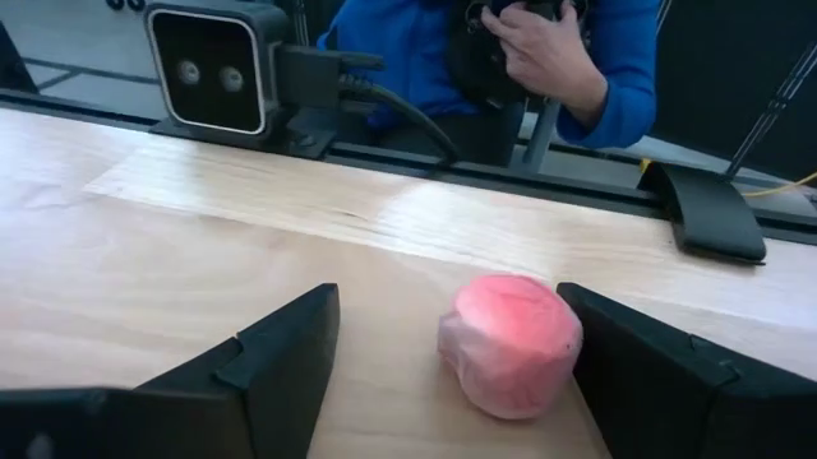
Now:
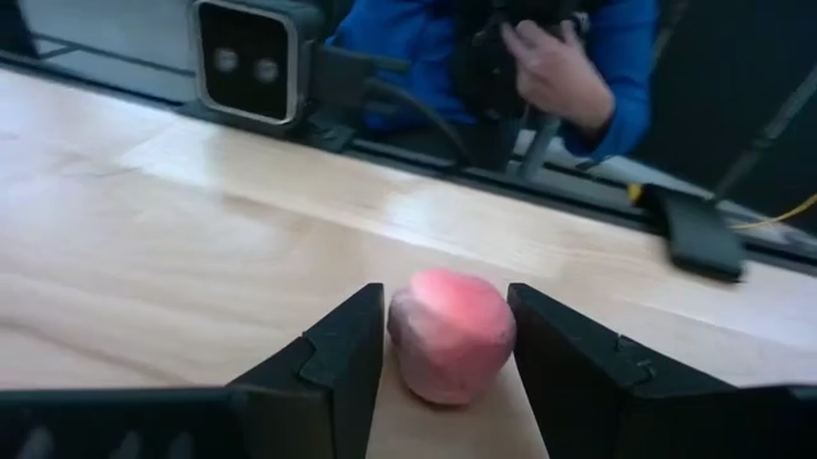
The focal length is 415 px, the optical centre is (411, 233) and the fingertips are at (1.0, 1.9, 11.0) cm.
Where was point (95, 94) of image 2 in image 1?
[69, 120]
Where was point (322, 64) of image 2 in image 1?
[291, 66]
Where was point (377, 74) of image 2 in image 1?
[349, 72]
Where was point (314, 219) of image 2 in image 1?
[293, 234]
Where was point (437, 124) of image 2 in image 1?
[419, 121]
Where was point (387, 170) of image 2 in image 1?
[371, 173]
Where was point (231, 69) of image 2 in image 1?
[196, 81]
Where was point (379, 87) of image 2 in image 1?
[353, 85]
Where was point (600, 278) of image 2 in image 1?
[604, 273]
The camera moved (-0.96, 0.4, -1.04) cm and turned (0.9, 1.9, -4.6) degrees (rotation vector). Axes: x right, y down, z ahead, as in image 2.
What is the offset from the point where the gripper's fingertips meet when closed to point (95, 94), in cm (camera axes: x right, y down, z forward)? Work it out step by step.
Same point in image 1: (69, 120)
Lens distortion: small
Corrected for the turn = (69, 120) rotated by (-0.9, -1.9, 4.6) degrees = (57, 96)
Parallax in x = 57 - 95 = -38 px
Pixels from centre = 57 - 411 = -354 px
Depth = (focal length * move right - pixels from centre * move ahead) / parallax = (415 * (-0.96) - (-354) * (-1.04)) / (-38) = (-398.4 - 368.16) / (-38) = -766.56 / (-38) = 20.2 cm
Right of the camera ~ -15.7 cm
Down from the camera ~ -6.8 cm
From the fingertips = (right, down, depth) - fingertips = (-15.7, -6.8, 20.2) - (1.0, 1.9, 11.0) = (-16.7, -8.7, 9.2) cm
Between the fingers? no
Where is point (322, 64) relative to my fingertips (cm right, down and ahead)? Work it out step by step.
Same point in image 1: (291, 66)
Lens distortion: small
Corrected for the turn = (291, 66) rotated by (-0.9, -1.9, 4.6) degrees = (290, 62)
Parallax in x = 290 - 322 = -32 px
Pixels from centre = 290 - 411 = -121 px
Depth = (focal length * move right - pixels from centre * move ahead) / parallax = (415 * (-0.96) - (-121) * (-1.04)) / (-32) = (-398.4 - 125.84) / (-32) = -524.24 / (-32) = 16.4 cm
Right of the camera = (x - centre x) * depth / focal length = (322 - 411) * 16.4 / 415 = -3.5 cm
Down from the camera = (y - centre y) * depth / focal length = (64 - 233) * 16.4 / 415 = -6.7 cm
From the fingertips = (right, down, depth) - fingertips = (-3.5, -6.7, 16.4) - (1.0, 1.9, 11.0) = (-4.5, -8.6, 5.4) cm
Between the fingers? no
